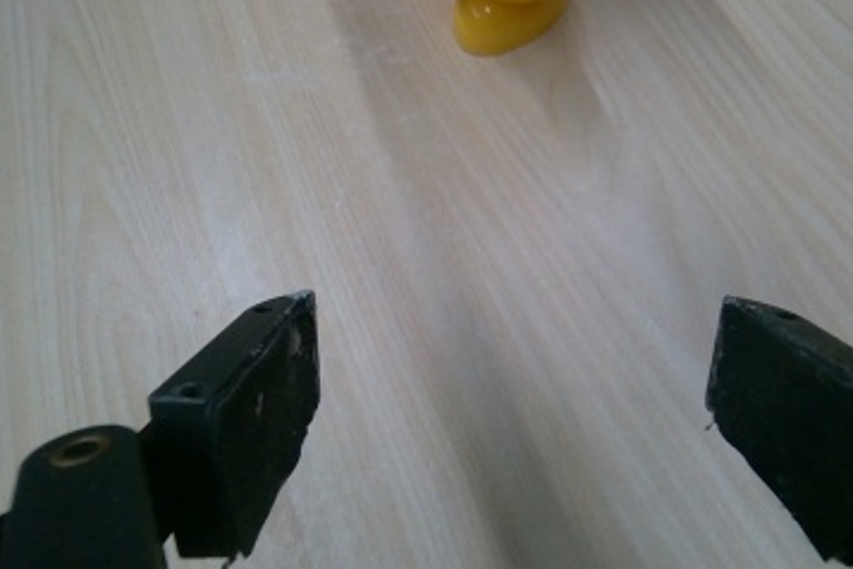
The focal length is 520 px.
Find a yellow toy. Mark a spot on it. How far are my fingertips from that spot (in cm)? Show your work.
Where the fingertips would meet: at (503, 321), depth ≈ 11.2 cm
Yellow toy: at (500, 22), depth ≈ 18.8 cm
Ahead = object depth − fingertip depth = 18.8 − 11.2 = 7.6 cm
Right of the fingertips ≈ 0.5 cm
Down from the fingertips ≈ -10.3 cm
Distance = √(ahead² + right² + down²) = √(7.6² + 0.5² + (-10.3)²) = 12.8 cm
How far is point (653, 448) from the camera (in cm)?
15.4
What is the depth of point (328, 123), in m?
0.196
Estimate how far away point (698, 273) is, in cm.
16.9
